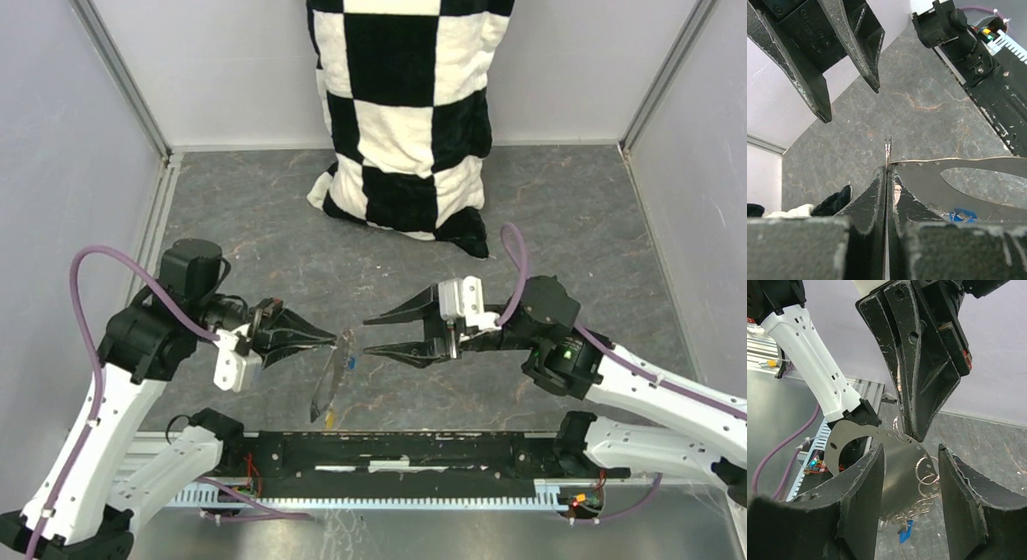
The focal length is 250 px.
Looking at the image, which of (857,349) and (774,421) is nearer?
(774,421)

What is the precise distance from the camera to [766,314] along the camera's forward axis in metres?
0.396

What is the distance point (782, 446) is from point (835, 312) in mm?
366

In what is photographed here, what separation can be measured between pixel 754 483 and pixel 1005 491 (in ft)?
1.695

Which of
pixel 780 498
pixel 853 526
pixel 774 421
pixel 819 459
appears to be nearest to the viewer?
pixel 853 526

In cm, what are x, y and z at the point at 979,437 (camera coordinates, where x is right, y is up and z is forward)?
(26.0, -5.0, 68.8)

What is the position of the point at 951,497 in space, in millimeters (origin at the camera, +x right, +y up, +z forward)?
(25, -30, 95)

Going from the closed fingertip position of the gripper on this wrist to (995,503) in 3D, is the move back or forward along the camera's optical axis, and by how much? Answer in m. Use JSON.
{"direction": "back", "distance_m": 0.086}

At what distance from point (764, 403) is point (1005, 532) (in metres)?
0.700

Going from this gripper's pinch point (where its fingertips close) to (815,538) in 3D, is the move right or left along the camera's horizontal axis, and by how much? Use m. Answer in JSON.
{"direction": "left", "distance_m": 0.029}

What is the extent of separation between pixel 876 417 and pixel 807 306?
38.5cm

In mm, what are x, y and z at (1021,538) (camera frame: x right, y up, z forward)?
(23, -21, 41)

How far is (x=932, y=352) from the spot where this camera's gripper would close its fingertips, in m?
0.106

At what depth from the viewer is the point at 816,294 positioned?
2.136ft

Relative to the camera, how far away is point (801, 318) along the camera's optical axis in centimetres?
42.4

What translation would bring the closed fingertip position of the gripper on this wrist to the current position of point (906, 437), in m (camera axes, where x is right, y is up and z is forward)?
(0.001, 0.003, 0.049)

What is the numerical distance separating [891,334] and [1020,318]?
56.4cm

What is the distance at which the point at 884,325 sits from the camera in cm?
20.6

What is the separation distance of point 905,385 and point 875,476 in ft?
0.332

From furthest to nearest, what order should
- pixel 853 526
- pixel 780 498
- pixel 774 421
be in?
1. pixel 774 421
2. pixel 780 498
3. pixel 853 526

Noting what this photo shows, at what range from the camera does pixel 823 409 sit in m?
0.467

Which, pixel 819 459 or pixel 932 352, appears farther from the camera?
pixel 819 459

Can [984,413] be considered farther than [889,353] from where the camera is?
Yes

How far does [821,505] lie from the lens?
6.3 cm

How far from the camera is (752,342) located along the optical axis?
0.865 meters

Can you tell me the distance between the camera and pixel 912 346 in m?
0.197

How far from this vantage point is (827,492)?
82 mm
